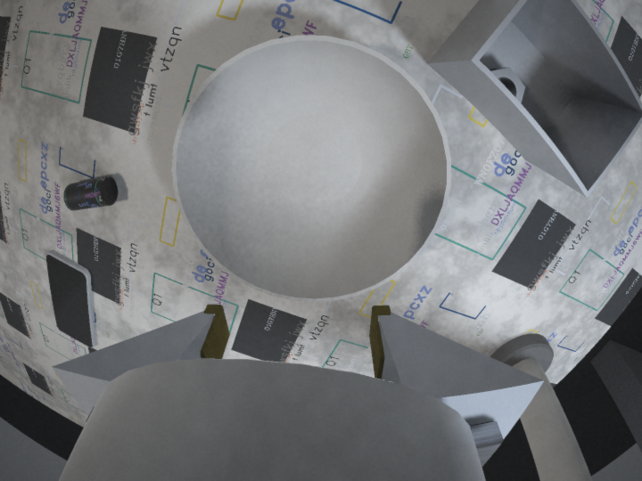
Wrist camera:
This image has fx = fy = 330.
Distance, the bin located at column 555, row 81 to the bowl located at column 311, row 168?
21.0 centimeters.

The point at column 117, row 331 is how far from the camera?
34.8 centimeters.

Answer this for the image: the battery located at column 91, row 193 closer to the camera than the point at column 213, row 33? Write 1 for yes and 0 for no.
0

